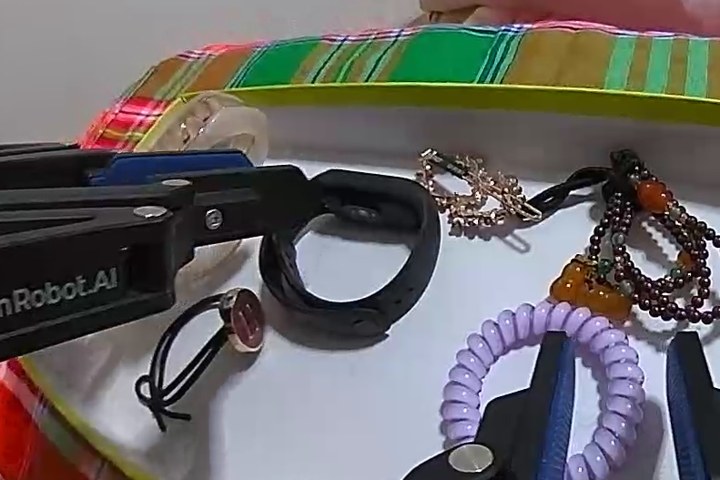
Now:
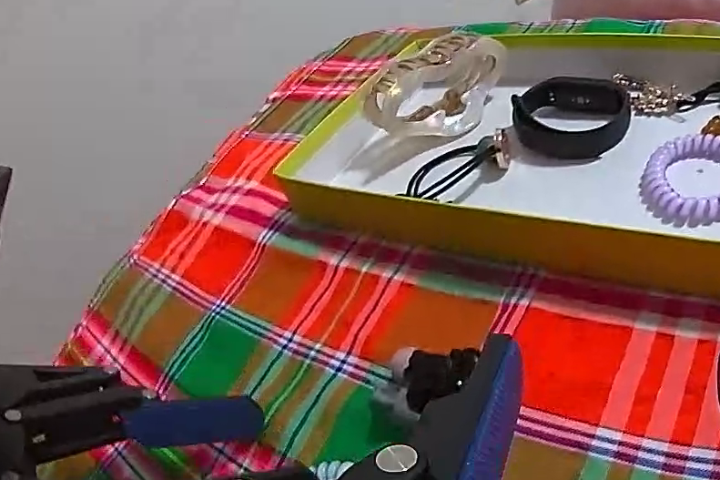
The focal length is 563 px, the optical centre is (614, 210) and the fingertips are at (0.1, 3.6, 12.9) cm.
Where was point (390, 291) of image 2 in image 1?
out of view
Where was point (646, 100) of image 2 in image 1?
[471, 203]
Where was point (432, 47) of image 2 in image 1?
[180, 118]
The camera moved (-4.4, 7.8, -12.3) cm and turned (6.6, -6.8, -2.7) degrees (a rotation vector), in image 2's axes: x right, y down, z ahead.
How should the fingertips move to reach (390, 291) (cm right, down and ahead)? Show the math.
Same point in image 1: out of view, so can't triangulate
Depth by eye ~ 23.3 cm
Right of the camera ~ -9.9 cm
Down from the camera ~ 3.6 cm
From the fingertips = (right, down, depth) - fingertips = (-9.9, 3.6, 23.3) - (0.1, 3.6, 12.9) = (-10.0, 0.0, 10.4) cm
Would closing now pinch that exact spot? no
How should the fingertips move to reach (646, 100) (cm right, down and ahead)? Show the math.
Same point in image 1: (471, 203)
Lens distortion: small
Corrected for the turn = (471, 203) rotated by (-6.6, 6.8, 2.7) degrees = (539, 262)
Disparity in y = 262 - 100 = 162 px
Pixels from centre = 262 - 210 = 52 px
Depth = (focal length * move down - pixels from centre * move ahead) / disparity = (563 * 7.8 - 52 * (-12.3)) / 162 = (4391.4 - (-639.6)) / 162 = 5031 / 162 = 31.1 cm
Right of the camera = (x - centre x) * depth / focal length = (646 - 614) * 31.1 / 563 = 1.8 cm
Down from the camera = (y - centre y) * depth / focal length = (100 - 210) * 31.1 / 563 = -6.1 cm
From the fingertips = (right, down, depth) - fingertips = (1.8, -6.1, 31.1) - (0.1, 3.6, 12.9) = (1.7, -9.7, 18.2) cm
Would closing now pinch that exact spot? no
